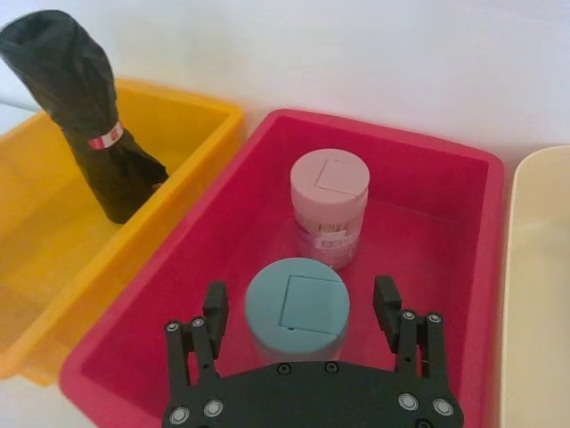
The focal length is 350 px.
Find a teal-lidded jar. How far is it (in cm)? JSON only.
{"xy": [297, 308], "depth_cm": 15.9}
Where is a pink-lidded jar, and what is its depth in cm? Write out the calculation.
Location: (329, 206)
Endpoints: (292, 203), (364, 212)
Apparent size = sqrt((364 - 292)**2 + (212 - 203)**2) = 73 px
True size ~ 4.6 cm
Depth = focal length * true size / apparent size = 350 * 4.6 / 73 = 22.1 cm
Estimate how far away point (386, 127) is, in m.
0.271
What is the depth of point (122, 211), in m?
0.292
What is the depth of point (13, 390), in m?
0.223
